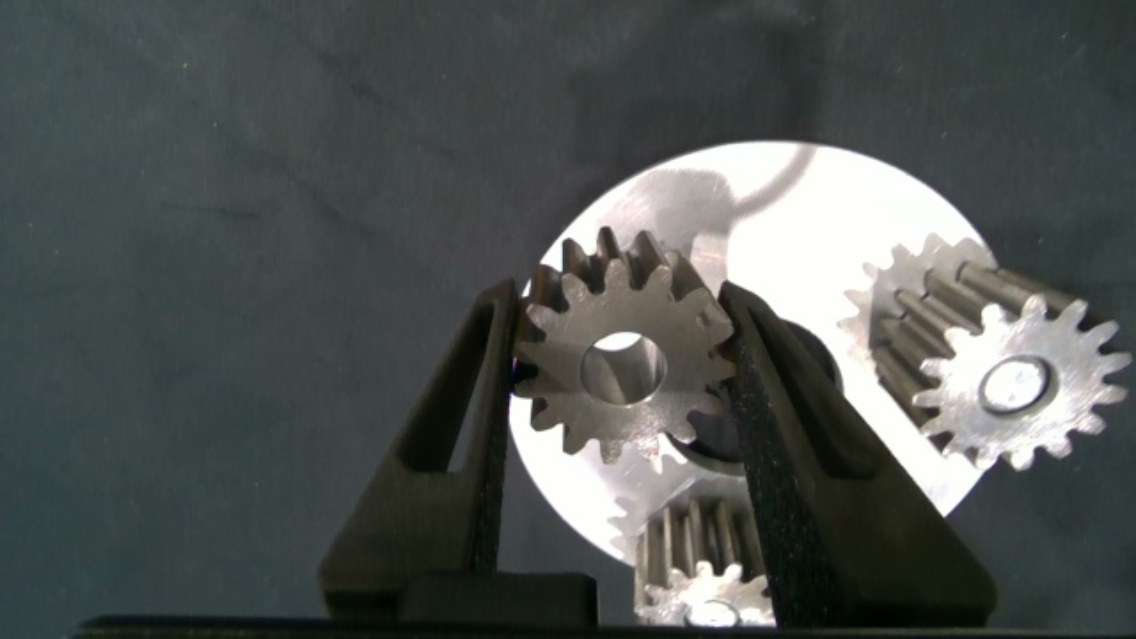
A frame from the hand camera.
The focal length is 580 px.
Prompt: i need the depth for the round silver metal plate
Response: ~14.2 centimetres

